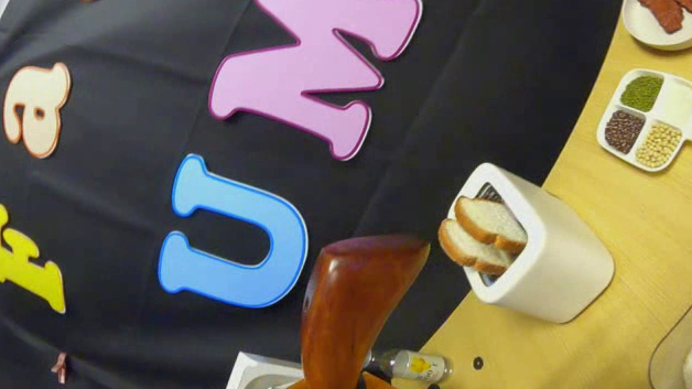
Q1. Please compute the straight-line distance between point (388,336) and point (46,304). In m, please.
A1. 0.905m

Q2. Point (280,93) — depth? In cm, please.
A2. 59.8cm

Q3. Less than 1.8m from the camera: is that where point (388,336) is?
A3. Yes

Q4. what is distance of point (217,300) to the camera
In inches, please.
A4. 28.1in

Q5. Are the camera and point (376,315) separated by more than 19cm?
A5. No

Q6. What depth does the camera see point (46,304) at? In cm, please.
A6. 63.9cm

